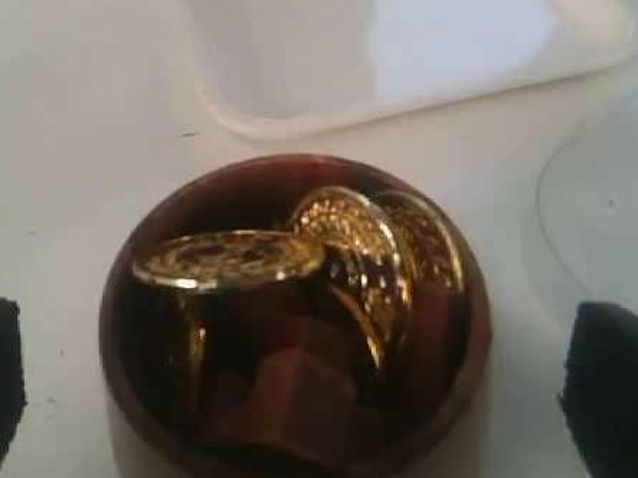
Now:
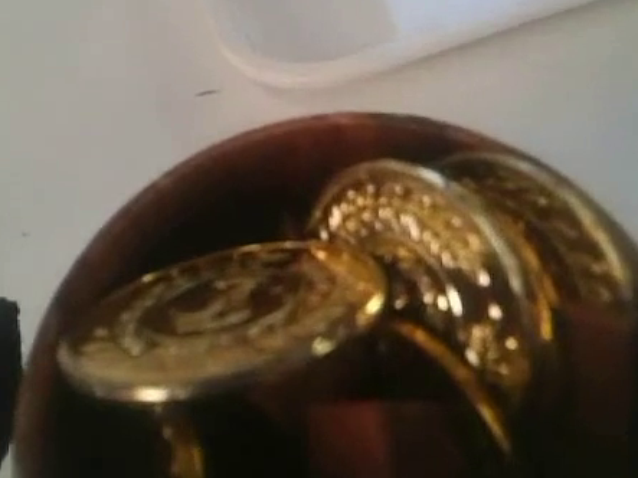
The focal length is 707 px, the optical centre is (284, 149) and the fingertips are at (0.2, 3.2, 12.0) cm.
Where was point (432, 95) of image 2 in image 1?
[371, 150]
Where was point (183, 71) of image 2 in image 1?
[171, 117]
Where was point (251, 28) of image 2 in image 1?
[230, 87]
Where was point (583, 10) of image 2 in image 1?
[498, 96]
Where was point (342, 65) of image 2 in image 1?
[300, 122]
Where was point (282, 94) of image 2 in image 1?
[250, 141]
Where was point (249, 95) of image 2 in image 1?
[223, 140]
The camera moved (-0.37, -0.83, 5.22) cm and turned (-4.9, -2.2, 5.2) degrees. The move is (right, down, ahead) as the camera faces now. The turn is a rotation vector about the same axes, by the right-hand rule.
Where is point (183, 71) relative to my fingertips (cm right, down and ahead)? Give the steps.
In image 1: (171, 117)
Lens distortion: small, but the shift is too small to rely on once the turn is undone
Estimated depth: about 21.3 cm
Right of the camera = (x - centre x) * depth / focal length = (183 - 284) * 21.3 / 707 = -3.0 cm
Down from the camera = (y - centre y) * depth / focal length = (71 - 149) * 21.3 / 707 = -2.3 cm
Offset = (right, down, depth) - fingertips = (-3.0, -2.3, 21.3) - (0.2, 3.2, 12.0) = (-3.2, -5.5, 9.3) cm
If I closed now, would that point be between the fingertips? no
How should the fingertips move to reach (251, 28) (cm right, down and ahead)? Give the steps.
In image 1: (230, 87)
Lens distortion: small
With the camera's turn undone = (230, 87) rotated by (4.9, 2.2, -5.2) degrees = (249, 30)
Parallax in x = 249 - 251 = -2 px, too small to triangulate
Estimated depth: about 22.1 cm
Right of the camera = (x - centre x) * depth / focal length = (251 - 284) * 22.1 / 707 = -1.0 cm
Down from the camera = (y - centre y) * depth / focal length = (28 - 149) * 22.1 / 707 = -3.8 cm
Offset = (right, down, depth) - fingertips = (-1.0, -3.8, 22.1) - (0.2, 3.2, 12.0) = (-1.2, -7.0, 10.1) cm
If I closed now, would that point be between the fingertips? no
